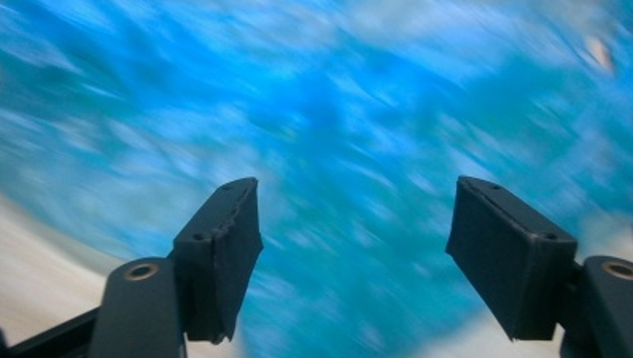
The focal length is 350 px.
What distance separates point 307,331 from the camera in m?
0.149

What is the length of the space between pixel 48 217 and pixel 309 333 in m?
0.136

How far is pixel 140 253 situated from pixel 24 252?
0.166 feet

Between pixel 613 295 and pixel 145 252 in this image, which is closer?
pixel 613 295

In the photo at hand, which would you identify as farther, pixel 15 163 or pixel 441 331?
pixel 15 163

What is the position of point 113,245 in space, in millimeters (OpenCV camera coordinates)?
(-94, 31, 162)

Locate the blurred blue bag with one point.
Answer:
(345,104)

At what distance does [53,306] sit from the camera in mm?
147

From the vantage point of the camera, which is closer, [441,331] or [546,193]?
[441,331]

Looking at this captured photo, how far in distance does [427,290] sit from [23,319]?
173 millimetres

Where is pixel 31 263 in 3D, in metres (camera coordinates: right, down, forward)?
(-0.127, 0.037, 0.156)

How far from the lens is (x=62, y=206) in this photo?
0.171 metres

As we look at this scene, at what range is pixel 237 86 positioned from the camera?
8.27 inches

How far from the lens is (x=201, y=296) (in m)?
0.069

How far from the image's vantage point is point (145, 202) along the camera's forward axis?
6.89 inches

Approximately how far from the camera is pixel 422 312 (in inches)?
6.15

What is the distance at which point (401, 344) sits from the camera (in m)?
0.149

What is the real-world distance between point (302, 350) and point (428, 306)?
0.197 feet
